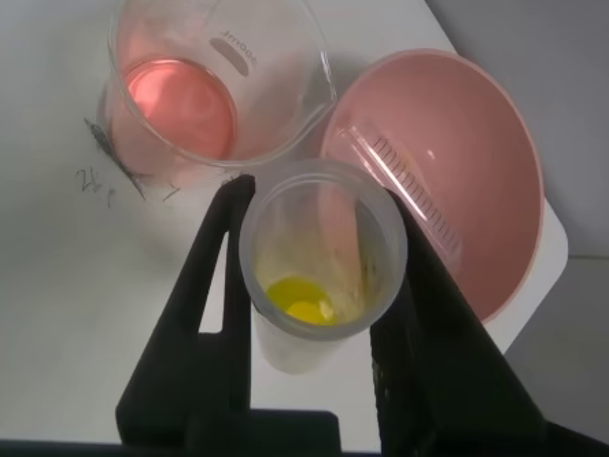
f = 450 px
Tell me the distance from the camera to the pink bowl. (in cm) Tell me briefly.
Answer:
Its depth is about 28.1cm.
